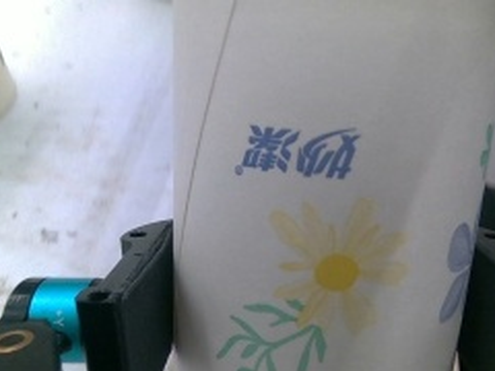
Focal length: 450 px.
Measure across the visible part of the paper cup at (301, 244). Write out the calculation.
Actual size ~ 4.6 cm
Endpoints: (176, 242), (471, 247)
Apparent size = sqrt((471 - 176)**2 + (247 - 242)**2) = 295 px
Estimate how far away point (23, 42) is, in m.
0.258
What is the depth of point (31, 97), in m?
0.236
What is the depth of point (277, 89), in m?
0.057
